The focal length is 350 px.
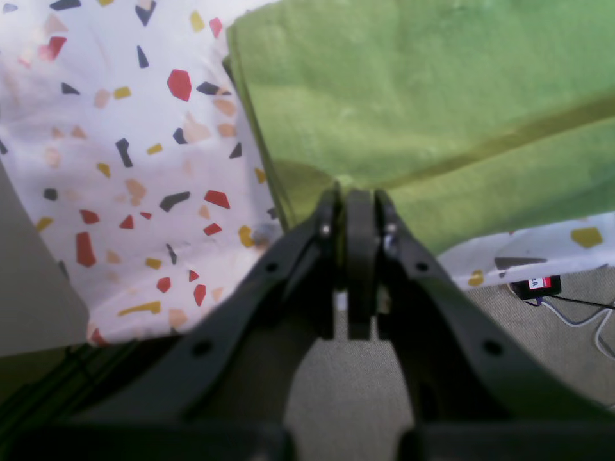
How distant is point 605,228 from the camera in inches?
6.12

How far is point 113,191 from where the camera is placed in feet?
0.690

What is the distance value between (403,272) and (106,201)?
0.189m

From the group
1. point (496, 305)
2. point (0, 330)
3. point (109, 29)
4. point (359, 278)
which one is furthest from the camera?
point (496, 305)

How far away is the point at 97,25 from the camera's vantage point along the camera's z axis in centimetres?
18.2

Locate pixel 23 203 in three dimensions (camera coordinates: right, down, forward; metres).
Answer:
(-0.155, -0.015, 0.211)

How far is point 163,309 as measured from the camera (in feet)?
0.714

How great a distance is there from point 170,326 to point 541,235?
0.212 metres

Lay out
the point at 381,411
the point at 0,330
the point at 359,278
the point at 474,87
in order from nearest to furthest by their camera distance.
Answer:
the point at 359,278
the point at 474,87
the point at 0,330
the point at 381,411

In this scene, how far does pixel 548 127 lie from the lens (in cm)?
13.6

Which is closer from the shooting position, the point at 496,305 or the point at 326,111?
the point at 326,111

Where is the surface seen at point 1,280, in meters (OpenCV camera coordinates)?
(-0.197, 0.033, 0.250)

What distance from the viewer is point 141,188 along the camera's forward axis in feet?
0.682

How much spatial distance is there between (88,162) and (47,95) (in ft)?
0.121

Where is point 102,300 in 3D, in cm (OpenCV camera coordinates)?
(-12.4, 4.3, 23.0)

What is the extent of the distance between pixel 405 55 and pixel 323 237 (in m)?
0.095

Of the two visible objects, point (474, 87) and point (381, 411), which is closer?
point (474, 87)

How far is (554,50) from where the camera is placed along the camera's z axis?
0.427ft

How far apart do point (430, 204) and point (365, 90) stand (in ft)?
0.184

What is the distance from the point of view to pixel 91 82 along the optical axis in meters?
0.192

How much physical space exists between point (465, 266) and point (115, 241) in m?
0.199

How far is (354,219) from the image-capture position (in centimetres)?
9.9

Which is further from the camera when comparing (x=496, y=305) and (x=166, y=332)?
(x=496, y=305)
